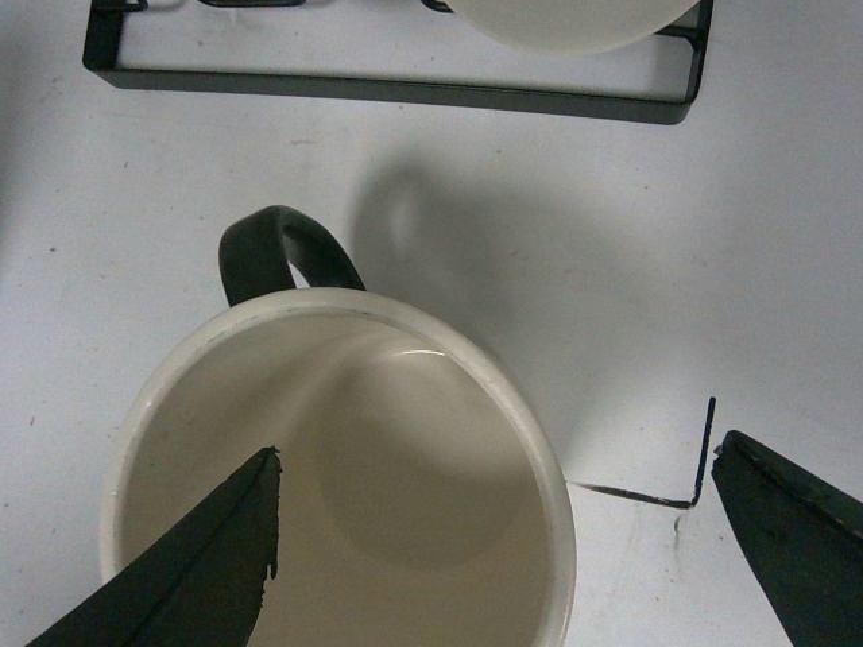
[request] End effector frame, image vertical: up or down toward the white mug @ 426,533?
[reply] down
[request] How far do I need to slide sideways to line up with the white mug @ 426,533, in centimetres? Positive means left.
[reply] 1.0
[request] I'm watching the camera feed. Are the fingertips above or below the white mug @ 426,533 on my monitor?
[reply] above
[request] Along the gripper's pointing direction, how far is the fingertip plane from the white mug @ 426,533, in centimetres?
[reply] 4.5
